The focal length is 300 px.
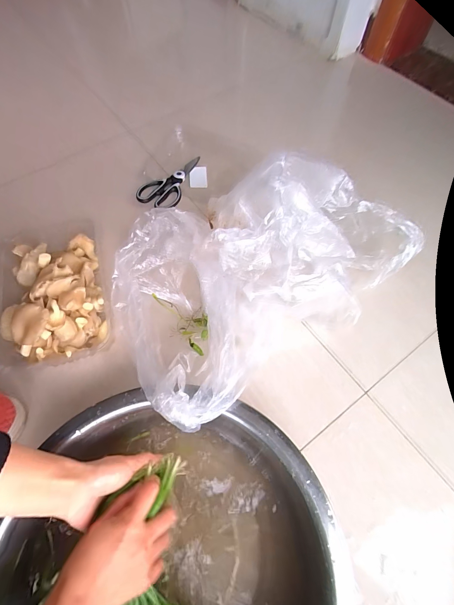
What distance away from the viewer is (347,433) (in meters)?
0.446

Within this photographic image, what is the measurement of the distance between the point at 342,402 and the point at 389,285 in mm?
227

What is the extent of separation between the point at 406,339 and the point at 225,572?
1.404 feet

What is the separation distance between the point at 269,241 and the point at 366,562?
425mm

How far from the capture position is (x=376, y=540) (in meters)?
0.390

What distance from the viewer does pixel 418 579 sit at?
0.368 metres

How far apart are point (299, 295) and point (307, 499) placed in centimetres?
23.6

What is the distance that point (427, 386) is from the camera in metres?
0.473

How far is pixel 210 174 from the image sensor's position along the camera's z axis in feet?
2.247

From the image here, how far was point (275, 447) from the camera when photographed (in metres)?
0.336

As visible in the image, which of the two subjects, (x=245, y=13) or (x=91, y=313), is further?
(x=245, y=13)

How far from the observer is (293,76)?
100.6 centimetres

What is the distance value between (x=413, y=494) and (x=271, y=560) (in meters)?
0.216

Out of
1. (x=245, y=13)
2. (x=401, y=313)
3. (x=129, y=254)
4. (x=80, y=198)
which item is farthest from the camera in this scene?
(x=245, y=13)

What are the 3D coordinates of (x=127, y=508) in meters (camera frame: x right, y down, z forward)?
(-0.106, 0.219, 0.316)

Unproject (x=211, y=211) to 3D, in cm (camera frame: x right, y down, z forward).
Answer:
(-2.3, -13.3, 43.3)

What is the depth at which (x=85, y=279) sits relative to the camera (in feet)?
1.721

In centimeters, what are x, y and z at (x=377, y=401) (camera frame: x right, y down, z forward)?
(23.5, 15.5, 46.4)

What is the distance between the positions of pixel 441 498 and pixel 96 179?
83.0 centimetres

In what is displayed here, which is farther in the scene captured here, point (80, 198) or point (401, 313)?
point (80, 198)

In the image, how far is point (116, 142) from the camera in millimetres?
732

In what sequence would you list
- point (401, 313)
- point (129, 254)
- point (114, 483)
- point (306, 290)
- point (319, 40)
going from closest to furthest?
1. point (114, 483)
2. point (306, 290)
3. point (129, 254)
4. point (401, 313)
5. point (319, 40)
